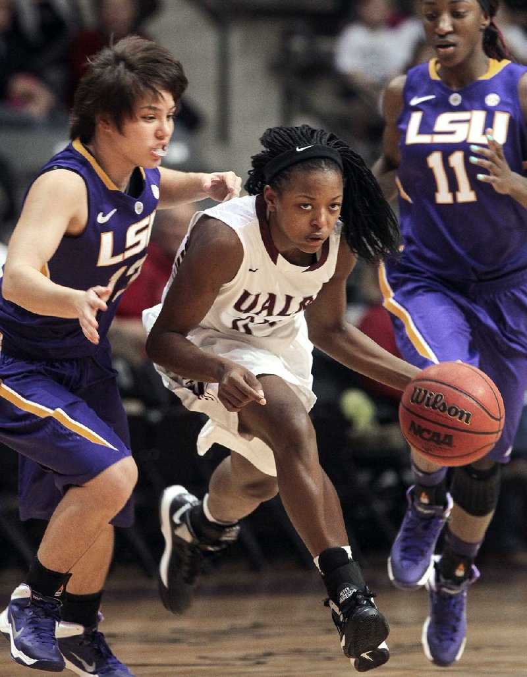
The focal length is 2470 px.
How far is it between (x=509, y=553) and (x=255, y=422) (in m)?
7.93

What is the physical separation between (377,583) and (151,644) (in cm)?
364

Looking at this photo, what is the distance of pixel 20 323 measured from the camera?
795 centimetres

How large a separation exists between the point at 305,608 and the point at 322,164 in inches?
204

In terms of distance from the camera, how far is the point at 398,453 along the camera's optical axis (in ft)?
50.2

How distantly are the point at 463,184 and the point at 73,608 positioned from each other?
2.15 meters

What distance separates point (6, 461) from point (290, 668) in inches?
178

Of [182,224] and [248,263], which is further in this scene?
[182,224]

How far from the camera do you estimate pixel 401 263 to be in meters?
9.65

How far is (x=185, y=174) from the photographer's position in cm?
872

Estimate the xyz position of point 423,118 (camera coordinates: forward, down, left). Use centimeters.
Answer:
(934, -83, -60)

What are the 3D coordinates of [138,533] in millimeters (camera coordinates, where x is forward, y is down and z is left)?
(14367, 1134, 727)

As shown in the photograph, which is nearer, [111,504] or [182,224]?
[111,504]

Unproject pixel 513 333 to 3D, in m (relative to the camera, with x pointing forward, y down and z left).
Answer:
(9.34, -0.02, -0.95)

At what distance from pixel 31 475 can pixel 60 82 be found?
36.3ft

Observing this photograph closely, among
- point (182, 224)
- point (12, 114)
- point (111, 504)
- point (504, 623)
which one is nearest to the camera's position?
point (111, 504)

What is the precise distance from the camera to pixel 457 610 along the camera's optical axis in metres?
9.70

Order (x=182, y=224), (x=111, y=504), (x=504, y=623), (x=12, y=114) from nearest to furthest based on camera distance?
(x=111, y=504), (x=504, y=623), (x=182, y=224), (x=12, y=114)

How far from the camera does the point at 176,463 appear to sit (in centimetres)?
1409

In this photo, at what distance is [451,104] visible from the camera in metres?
9.26

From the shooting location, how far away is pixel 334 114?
834 inches

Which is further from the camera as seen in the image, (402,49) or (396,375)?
(402,49)

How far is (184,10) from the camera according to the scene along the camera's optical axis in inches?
835
